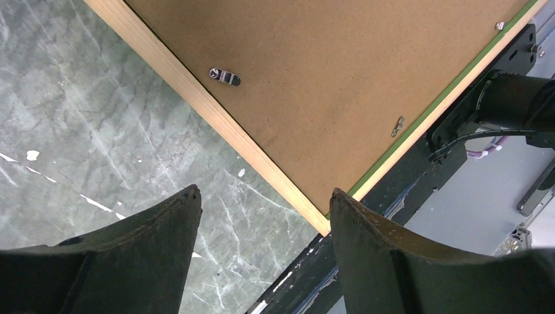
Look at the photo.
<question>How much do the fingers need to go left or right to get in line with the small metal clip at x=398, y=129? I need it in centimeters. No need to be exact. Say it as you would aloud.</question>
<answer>Thirteen centimetres to the right</answer>
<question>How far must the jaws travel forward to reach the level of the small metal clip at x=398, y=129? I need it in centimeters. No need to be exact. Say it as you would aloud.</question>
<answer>Fourteen centimetres</answer>
